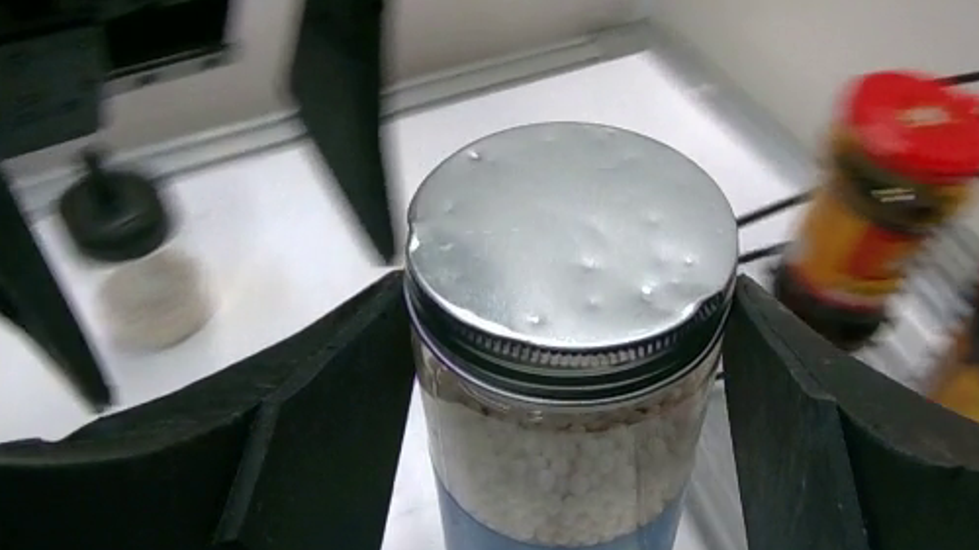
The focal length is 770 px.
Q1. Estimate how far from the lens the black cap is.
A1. Roughly 44.0 centimeters.

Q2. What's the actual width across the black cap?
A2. Roughly 6.4 centimeters.

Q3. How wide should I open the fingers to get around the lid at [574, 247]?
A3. Roughly 5.4 centimeters.

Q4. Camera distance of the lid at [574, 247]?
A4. Roughly 12.8 centimeters.

